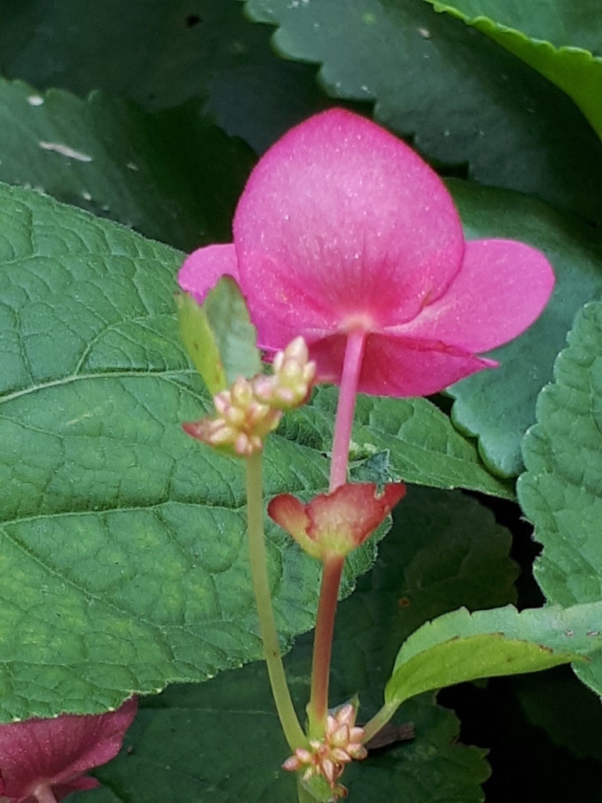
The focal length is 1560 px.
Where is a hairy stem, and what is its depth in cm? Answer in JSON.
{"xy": [333, 564], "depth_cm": 18.2}
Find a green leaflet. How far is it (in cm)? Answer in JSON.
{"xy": [219, 336], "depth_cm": 17.2}
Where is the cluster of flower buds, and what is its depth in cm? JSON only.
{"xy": [257, 403], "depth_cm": 16.5}
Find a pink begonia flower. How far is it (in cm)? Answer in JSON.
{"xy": [368, 260], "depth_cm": 19.6}
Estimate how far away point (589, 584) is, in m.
0.27
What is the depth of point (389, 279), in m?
0.20
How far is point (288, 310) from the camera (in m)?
0.20
